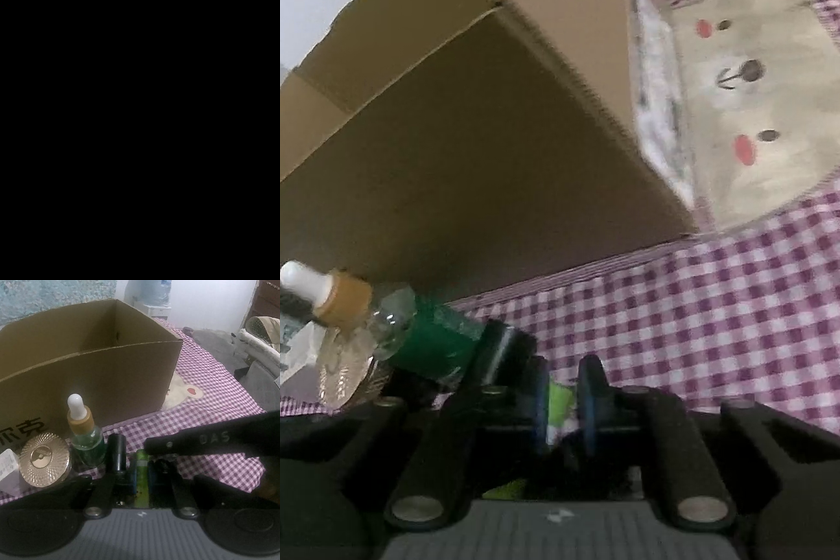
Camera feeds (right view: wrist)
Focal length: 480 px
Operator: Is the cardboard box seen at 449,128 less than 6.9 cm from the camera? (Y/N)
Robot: N
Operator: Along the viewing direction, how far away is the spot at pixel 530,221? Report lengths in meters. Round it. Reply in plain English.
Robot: The camera is separated from the spot at pixel 530,221 by 0.18 m.
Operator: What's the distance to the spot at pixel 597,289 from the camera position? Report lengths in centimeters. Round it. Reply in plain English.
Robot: From the lens, the spot at pixel 597,289 is about 20 cm away.
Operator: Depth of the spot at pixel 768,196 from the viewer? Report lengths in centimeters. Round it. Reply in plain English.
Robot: The distance between the lens and the spot at pixel 768,196 is 17 cm.
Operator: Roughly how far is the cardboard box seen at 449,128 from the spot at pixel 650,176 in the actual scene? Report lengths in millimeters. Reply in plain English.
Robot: From the cardboard box seen at 449,128 to the spot at pixel 650,176 it is 66 mm.
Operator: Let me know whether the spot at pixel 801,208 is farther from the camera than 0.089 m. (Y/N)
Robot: Y
